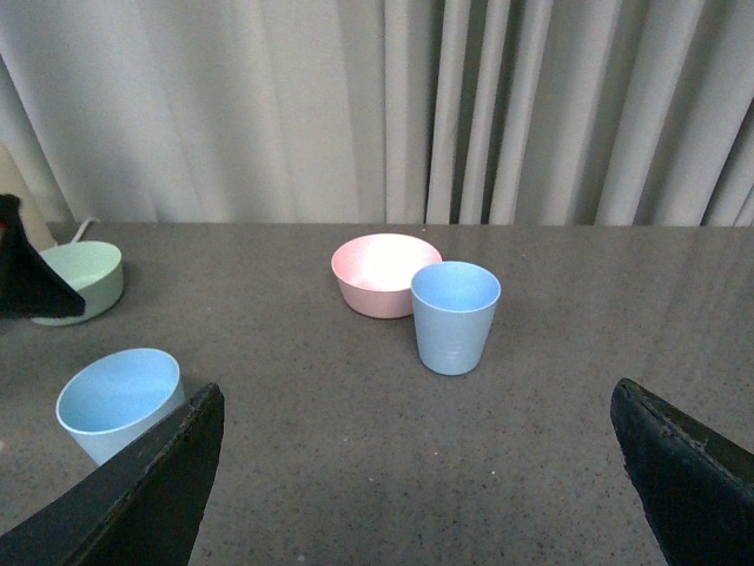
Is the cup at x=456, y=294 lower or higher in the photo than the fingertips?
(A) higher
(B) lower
A
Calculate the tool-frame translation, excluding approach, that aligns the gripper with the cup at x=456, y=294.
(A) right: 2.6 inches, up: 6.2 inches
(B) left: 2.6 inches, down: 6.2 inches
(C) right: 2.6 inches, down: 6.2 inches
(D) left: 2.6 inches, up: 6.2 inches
C
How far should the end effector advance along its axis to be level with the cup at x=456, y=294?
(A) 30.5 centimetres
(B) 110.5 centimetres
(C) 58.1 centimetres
A
